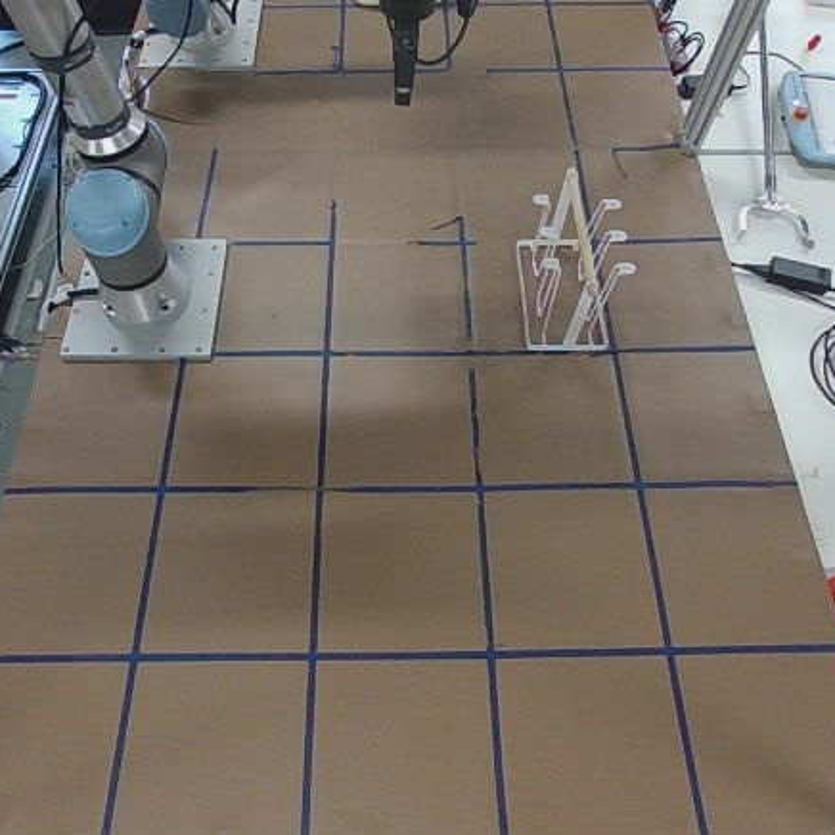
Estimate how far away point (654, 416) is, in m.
1.114
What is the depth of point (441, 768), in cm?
87.9
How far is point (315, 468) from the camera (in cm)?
107.9
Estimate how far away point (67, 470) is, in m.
1.080
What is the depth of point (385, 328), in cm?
120.2
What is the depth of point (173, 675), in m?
0.933
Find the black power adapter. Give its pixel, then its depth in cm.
(789, 269), 132.5 cm
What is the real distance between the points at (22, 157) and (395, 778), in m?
2.265
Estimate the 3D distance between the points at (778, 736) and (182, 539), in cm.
83.2
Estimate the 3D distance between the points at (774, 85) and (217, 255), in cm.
128.8
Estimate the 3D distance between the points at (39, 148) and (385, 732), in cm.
226.7
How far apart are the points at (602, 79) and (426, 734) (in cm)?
132.6
